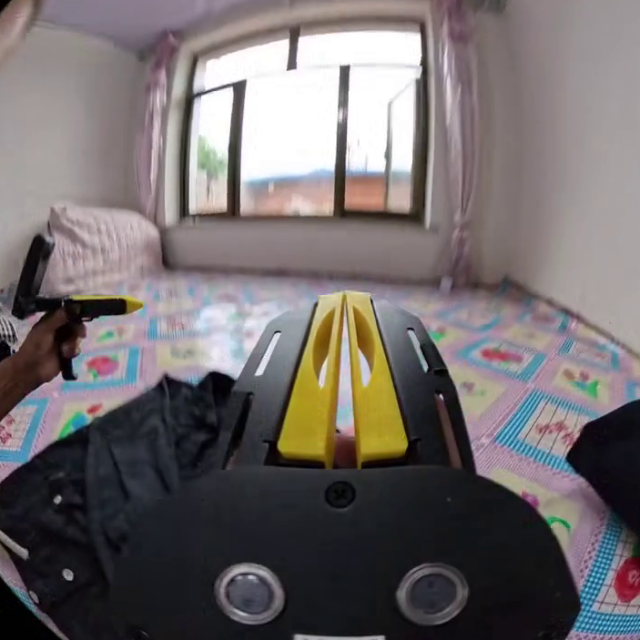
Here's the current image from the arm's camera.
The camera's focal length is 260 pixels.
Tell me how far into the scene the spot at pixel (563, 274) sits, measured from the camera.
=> Roughly 118.6 centimeters from the viewpoint.
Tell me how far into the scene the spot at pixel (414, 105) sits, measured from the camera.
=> Roughly 155.1 centimeters from the viewpoint.
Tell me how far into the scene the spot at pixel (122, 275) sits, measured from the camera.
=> Roughly 182.0 centimeters from the viewpoint.
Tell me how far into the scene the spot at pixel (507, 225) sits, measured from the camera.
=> Roughly 162.5 centimeters from the viewpoint.
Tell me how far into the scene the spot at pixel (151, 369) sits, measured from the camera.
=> Roughly 74.6 centimeters from the viewpoint.
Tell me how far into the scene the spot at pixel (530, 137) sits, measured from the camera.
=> Roughly 117.6 centimeters from the viewpoint.
